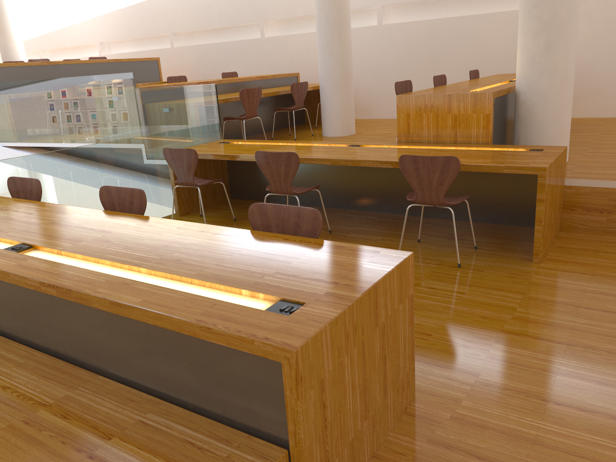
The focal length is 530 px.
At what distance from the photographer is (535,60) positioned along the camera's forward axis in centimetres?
407

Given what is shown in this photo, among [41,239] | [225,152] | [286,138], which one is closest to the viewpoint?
[41,239]

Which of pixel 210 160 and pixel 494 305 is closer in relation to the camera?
pixel 494 305

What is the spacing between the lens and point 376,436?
1796 mm

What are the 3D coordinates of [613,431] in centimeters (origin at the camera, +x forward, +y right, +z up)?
(183, 105, -69)

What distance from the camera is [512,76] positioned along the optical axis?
605 centimetres

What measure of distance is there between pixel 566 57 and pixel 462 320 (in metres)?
2.51

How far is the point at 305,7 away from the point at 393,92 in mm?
2019

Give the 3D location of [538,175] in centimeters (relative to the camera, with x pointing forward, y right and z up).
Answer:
(315, 136, 32)

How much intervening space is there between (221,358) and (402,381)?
30.4 inches

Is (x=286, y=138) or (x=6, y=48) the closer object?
(x=286, y=138)

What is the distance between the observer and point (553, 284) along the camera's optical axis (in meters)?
2.98

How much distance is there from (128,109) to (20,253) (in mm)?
4052

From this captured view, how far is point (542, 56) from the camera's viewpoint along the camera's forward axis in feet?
13.2

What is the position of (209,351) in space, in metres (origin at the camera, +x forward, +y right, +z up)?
(1.51, -0.28, -0.34)

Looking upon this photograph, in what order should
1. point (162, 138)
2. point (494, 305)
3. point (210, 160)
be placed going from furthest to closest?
point (210, 160), point (162, 138), point (494, 305)

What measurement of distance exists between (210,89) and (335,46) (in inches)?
74.3

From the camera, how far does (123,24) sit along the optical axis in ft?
35.6

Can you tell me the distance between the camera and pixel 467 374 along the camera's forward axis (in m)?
2.21

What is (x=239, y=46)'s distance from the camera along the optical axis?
31.0 feet

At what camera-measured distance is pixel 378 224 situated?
429 centimetres

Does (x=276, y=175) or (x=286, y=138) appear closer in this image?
(x=276, y=175)

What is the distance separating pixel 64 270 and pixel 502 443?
1669 millimetres
